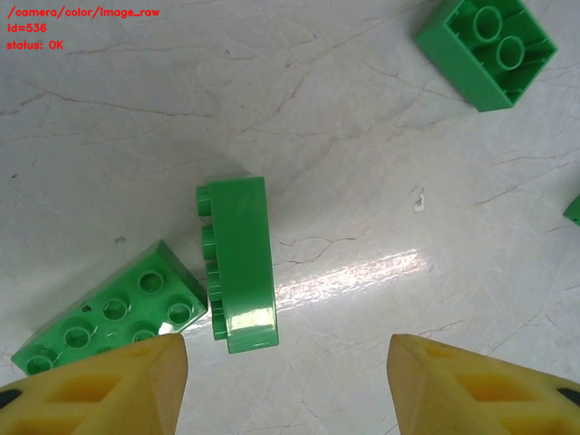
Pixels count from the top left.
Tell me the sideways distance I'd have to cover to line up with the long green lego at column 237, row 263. Should be 0.017 m left.
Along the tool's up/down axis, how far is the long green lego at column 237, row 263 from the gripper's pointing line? Just 0.003 m up.
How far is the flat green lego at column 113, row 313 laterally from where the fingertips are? That's 0.063 m left.
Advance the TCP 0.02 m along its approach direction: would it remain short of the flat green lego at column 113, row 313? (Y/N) Y
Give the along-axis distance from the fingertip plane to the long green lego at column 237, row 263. 0.038 m.
